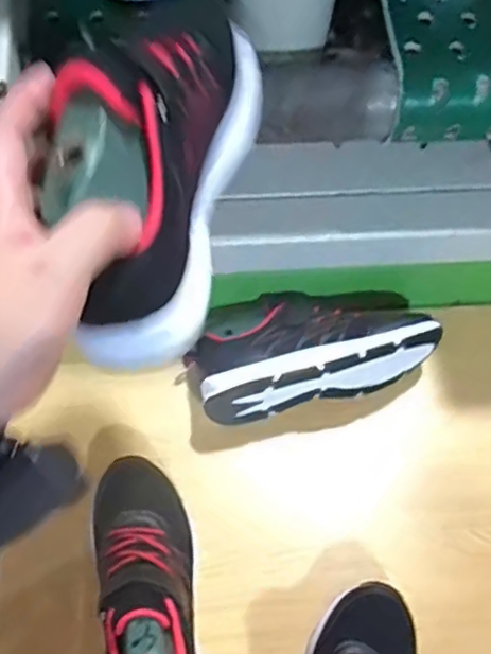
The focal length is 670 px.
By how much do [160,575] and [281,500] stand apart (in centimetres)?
17.4

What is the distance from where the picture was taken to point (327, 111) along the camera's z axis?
1.819ft

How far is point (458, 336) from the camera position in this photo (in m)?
0.732

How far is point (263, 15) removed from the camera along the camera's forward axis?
0.605 metres

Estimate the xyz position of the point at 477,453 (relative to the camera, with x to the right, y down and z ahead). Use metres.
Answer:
(0.235, 0.130, 0.677)

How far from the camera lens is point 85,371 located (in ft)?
2.200

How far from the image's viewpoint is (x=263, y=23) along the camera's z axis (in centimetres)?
61.0

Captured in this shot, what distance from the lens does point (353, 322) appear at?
2.138 feet

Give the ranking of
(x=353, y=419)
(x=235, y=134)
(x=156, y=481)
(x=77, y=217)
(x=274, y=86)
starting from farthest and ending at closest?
(x=353, y=419)
(x=156, y=481)
(x=274, y=86)
(x=235, y=134)
(x=77, y=217)

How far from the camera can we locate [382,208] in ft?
2.132

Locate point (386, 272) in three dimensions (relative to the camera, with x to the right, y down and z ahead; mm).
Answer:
(142, -51, 696)

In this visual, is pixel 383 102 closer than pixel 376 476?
Yes

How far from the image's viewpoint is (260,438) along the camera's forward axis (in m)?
0.667

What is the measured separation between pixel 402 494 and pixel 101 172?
18.65 inches

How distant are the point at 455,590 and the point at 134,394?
369 mm

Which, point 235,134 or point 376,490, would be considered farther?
point 376,490

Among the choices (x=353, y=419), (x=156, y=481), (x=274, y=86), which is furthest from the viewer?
(x=353, y=419)

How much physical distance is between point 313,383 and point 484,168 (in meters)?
0.258

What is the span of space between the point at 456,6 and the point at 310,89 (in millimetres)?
153

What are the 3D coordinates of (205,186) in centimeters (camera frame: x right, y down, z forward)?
(-2.4, -7.8, 39.5)

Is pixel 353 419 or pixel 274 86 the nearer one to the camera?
pixel 274 86

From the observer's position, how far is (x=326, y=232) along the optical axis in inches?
24.82

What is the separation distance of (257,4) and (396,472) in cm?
43.9
